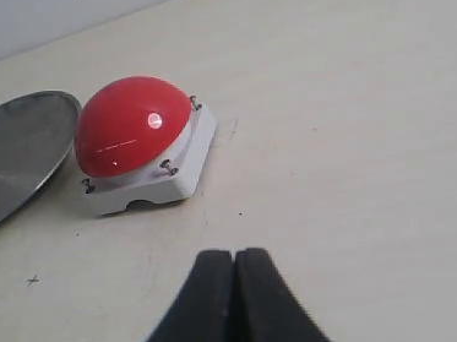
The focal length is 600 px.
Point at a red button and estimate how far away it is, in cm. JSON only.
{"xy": [135, 118], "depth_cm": 40.9}
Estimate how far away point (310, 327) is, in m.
0.09
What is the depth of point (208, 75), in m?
0.54
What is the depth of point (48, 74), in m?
0.70
